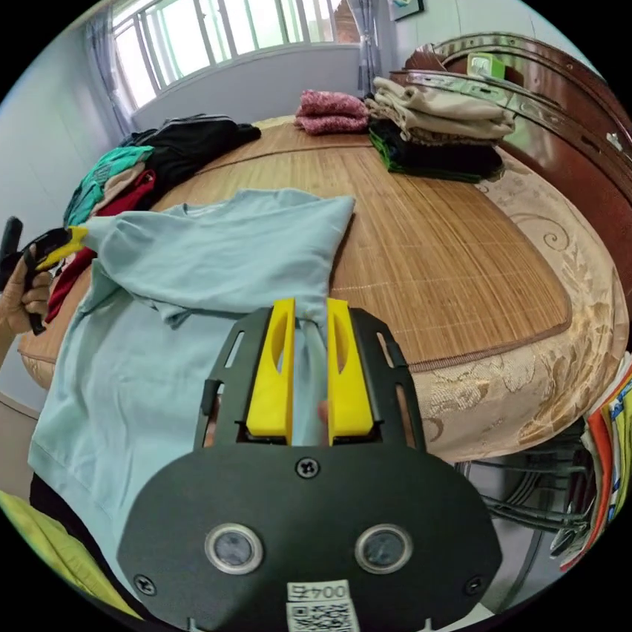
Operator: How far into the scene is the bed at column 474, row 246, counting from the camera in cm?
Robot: 32.3
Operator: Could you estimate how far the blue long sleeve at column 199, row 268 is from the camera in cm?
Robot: 35.1
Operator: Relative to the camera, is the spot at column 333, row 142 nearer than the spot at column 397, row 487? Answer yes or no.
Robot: No.
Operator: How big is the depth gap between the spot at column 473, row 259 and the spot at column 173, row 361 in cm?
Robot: 4.2
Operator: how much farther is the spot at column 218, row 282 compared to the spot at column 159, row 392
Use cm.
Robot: 8.3
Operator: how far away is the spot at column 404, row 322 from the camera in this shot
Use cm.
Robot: 26.3
